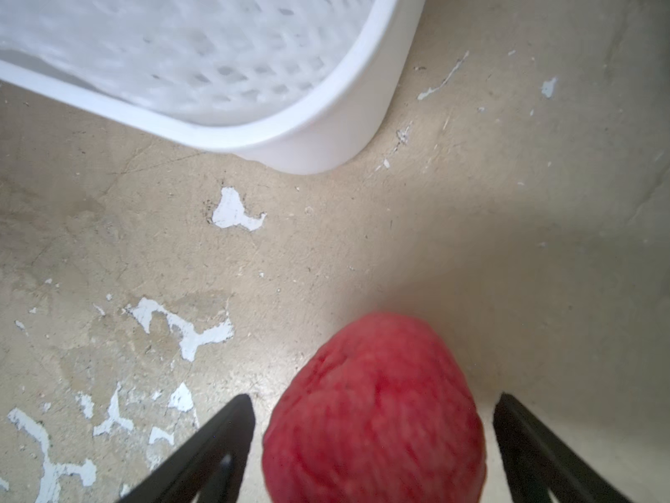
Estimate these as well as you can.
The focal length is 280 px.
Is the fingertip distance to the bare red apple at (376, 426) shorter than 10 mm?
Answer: nope
